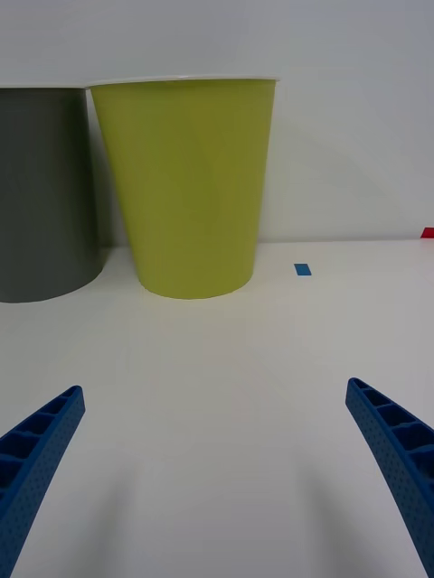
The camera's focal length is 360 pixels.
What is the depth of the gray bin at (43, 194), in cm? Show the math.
Actual size ≈ 23.0 cm
Edge pixels: (56, 88), (56, 296)
Apparent size = 296 − 88 = 208 px
Depth = focal length × actual size ÷ apparent size = 360 × 23.0 ÷ 208 = 39.8 cm
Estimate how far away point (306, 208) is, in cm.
56.3
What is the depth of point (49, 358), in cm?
33.4
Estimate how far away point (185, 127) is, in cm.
32.1
